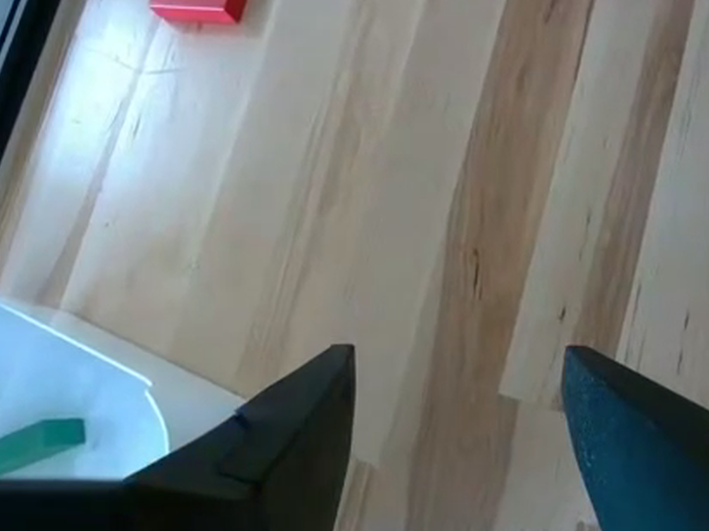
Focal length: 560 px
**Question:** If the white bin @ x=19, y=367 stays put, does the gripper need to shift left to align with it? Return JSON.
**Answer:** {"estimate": true}

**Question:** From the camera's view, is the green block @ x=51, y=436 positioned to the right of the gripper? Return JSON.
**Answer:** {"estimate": false}

